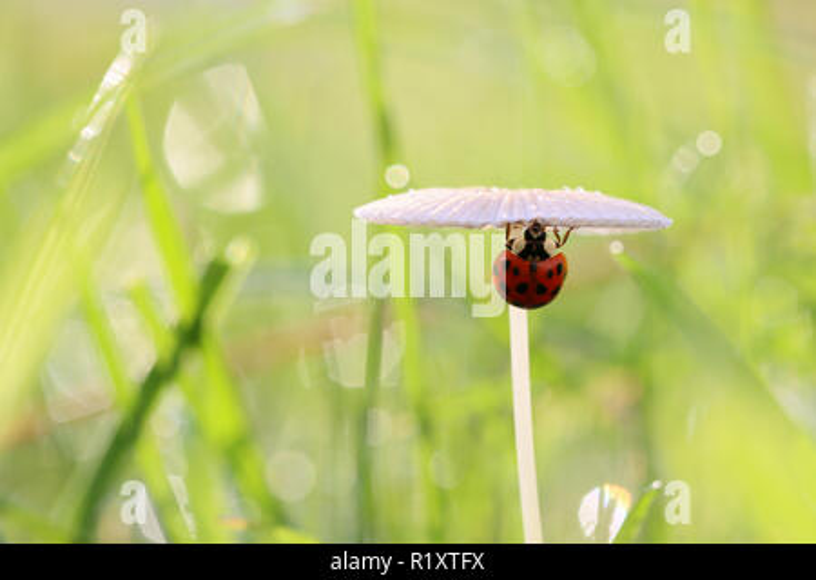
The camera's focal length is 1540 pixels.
1. distance from camera to the ladybug seen at (530, 269)?
(A) 0.072 metres (B) 0.130 metres
(B)
2. How far apart are the green grass blade seen at (147, 401) and the ladybug seen at (530, 269) in real space, point to point?
(A) 0.018 metres (B) 0.008 metres (C) 0.039 metres
(C)
3. Find the distance between the white mushroom seen at (517, 216) and the mushroom stem seen at (524, 425).
(A) 0.032 metres (B) 0.018 metres
(B)
4. If I drew a straight line from the point at (595, 69) to the point at (180, 425), how long would it be?
(A) 0.147 metres (B) 0.071 metres (C) 0.305 metres (D) 0.034 metres
(B)
5. Would you say the green grass blade seen at (147, 401) or the white mushroom seen at (517, 216) is farther from the camera?
(A) the green grass blade (B) the white mushroom
(A)
